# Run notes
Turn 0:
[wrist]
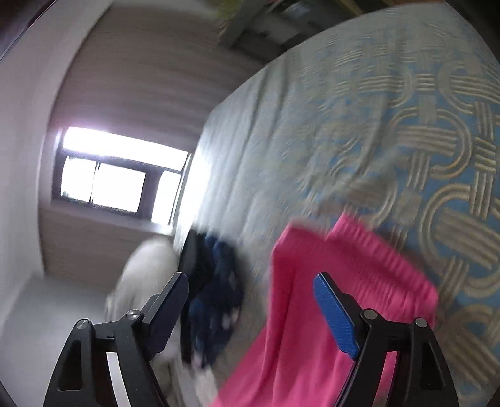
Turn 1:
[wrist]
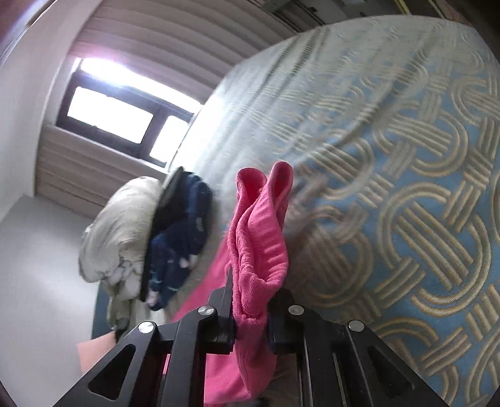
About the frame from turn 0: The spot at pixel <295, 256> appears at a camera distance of 18.5 cm.
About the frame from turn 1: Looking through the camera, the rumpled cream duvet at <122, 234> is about 72.4 cm away.
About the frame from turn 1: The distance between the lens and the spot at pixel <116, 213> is 81.1 cm.
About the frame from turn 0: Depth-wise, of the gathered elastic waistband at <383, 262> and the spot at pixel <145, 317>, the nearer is the spot at pixel <145, 317>.
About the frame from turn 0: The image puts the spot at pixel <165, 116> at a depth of 164.1 cm.
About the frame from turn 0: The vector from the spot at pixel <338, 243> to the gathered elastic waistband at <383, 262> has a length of 4.2 cm.
